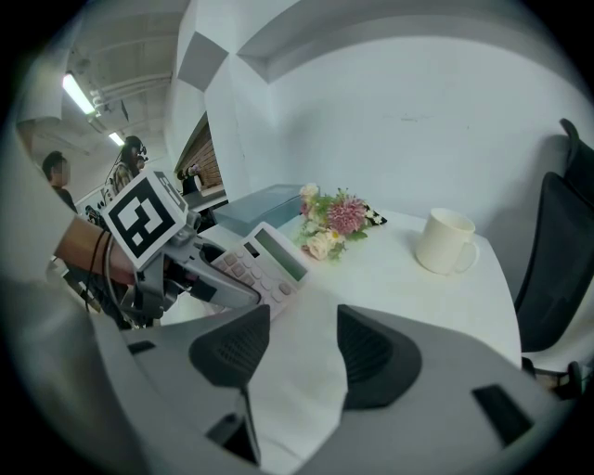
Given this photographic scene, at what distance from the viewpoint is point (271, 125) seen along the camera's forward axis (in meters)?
0.581

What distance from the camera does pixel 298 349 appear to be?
0.141 metres

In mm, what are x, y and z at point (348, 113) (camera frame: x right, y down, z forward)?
(164, -418, 377)

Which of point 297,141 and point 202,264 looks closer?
point 202,264

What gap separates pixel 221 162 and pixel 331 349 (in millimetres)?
996

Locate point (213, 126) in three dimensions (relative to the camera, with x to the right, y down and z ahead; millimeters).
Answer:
(-511, -640, 623)

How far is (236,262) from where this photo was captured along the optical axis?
189 mm

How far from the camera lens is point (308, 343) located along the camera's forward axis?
0.477 feet

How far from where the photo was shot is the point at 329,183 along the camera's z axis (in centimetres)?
56.1

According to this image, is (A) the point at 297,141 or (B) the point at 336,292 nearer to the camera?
(B) the point at 336,292

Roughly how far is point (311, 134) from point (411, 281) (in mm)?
598

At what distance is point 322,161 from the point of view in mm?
534

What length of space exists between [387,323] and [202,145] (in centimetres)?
211.8

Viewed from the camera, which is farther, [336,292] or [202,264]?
[336,292]

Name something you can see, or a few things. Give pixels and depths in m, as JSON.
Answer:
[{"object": "calculator", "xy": [264, 256], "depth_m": 0.200}]

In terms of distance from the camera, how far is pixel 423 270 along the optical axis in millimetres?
202

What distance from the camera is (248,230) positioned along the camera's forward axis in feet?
1.084

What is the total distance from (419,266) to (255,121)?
78.2cm
